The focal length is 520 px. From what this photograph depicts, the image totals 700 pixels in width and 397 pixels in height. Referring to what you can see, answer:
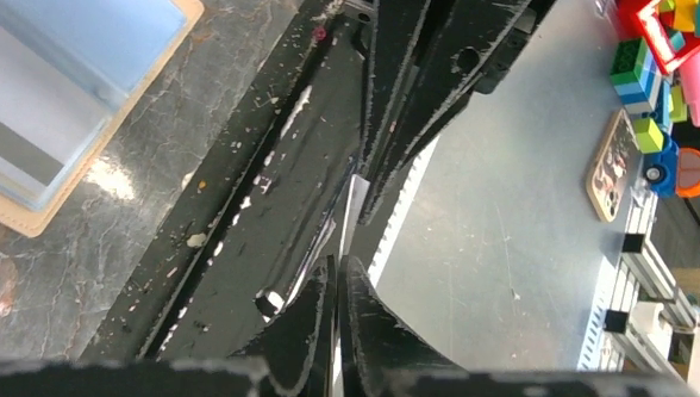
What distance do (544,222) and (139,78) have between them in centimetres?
43.9

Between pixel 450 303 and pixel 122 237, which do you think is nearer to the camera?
pixel 122 237

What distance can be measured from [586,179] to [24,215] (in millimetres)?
584

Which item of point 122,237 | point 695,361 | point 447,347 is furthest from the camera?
point 695,361

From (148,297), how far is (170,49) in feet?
0.456

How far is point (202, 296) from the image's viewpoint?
29.9cm

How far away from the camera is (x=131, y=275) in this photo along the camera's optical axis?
0.919ft

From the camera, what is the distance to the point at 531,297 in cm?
53.5

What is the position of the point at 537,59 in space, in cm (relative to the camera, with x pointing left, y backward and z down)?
(-20.1, -55.5, -15.0)

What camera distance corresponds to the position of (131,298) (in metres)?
0.280

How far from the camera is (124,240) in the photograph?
0.890ft

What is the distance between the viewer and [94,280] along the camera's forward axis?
0.857ft

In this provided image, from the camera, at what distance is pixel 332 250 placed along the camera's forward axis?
0.357 m

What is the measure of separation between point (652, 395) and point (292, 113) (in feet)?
1.067

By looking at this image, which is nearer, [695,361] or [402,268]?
[402,268]

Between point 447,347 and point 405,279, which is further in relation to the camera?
point 447,347

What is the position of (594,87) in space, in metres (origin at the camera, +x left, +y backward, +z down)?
(-0.306, -0.648, -0.139)

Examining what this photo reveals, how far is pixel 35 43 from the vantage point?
23.8 cm

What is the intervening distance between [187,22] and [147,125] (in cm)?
6.4

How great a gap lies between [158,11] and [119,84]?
0.047 metres

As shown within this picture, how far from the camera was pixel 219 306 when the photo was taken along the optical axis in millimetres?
305

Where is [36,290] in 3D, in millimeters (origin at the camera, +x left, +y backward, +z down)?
(150, -243, 44)

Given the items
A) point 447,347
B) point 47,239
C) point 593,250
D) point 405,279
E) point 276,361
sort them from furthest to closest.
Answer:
point 593,250 → point 447,347 → point 405,279 → point 47,239 → point 276,361
